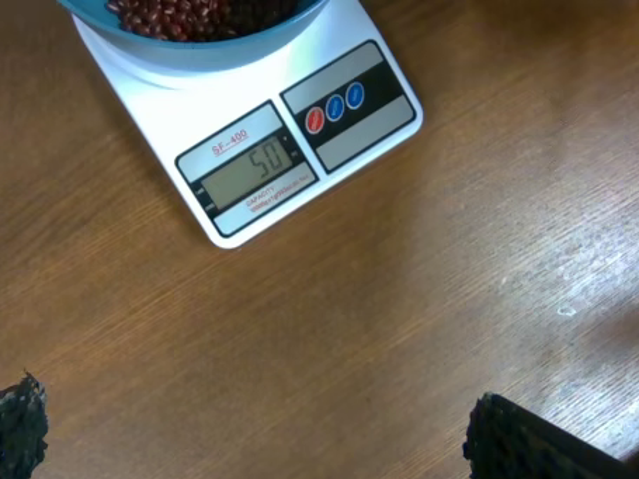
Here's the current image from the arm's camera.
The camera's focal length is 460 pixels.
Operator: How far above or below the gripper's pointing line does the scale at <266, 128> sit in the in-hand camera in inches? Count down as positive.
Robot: -0.8
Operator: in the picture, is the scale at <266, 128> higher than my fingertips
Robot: yes
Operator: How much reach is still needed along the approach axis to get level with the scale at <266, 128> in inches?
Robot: 8.0
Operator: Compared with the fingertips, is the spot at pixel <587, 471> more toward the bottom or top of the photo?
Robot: bottom
